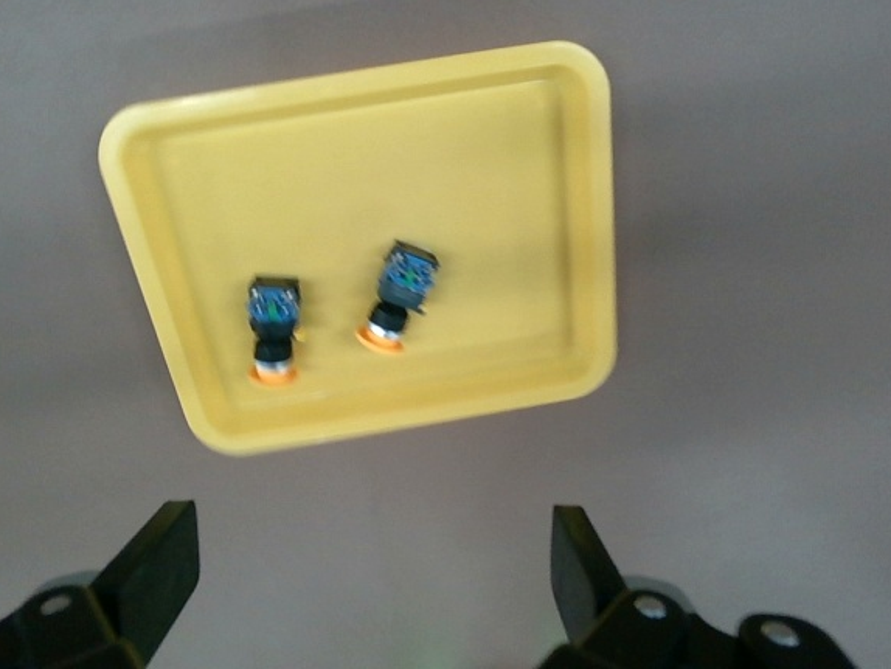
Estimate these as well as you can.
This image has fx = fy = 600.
Prompt: Looking at the yellow tray seen at <471, 157>, how wide is it? Use a full sentence.
Response: The yellow tray seen at <471, 157> measures 33 centimetres across.

Prompt: what is distance of the yellow tray seen at <471, 157> to the camera
Use a full sentence.
Response: The estimated depth of the yellow tray seen at <471, 157> from the camera is 43 centimetres.

